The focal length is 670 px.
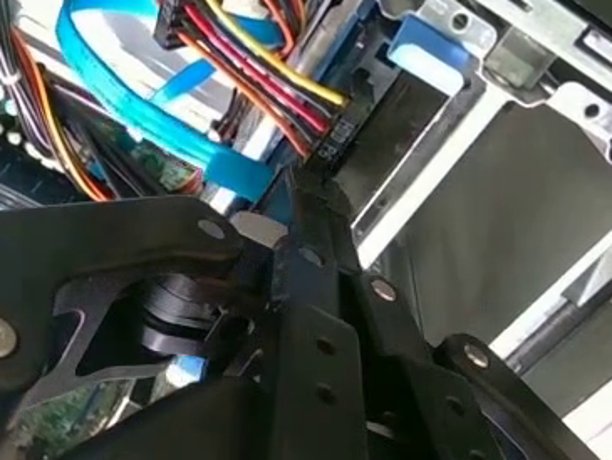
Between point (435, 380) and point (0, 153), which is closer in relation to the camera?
point (435, 380)

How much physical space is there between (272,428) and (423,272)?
22.1 cm

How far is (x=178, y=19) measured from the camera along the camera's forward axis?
0.495 feet

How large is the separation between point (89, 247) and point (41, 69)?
18.0 cm

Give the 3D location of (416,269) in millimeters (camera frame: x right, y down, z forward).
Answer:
(48, 17, 297)

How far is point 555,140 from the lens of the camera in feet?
0.77

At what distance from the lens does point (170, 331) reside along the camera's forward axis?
0.11 meters

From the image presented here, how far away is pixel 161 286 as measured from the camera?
11.0 centimetres

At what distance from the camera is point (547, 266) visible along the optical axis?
183 millimetres

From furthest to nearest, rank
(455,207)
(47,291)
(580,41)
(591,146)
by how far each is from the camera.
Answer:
(455,207), (591,146), (580,41), (47,291)

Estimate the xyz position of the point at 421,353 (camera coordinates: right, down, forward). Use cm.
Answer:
(2.0, 2.1, 11.7)

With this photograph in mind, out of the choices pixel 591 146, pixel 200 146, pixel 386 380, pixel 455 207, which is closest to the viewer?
pixel 386 380

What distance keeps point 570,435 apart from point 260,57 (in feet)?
0.33

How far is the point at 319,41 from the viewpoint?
155 mm

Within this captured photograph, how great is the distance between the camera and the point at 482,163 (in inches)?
11.41

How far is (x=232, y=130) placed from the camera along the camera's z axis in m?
0.23

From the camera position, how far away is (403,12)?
0.467 feet

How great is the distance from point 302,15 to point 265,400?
6.04 inches

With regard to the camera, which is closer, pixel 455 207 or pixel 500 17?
pixel 500 17

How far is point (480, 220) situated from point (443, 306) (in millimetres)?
37

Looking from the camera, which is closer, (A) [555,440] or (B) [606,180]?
(A) [555,440]

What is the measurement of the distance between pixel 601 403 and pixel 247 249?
1.162 feet

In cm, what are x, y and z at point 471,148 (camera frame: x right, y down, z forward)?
(7.5, -3.7, 30.8)
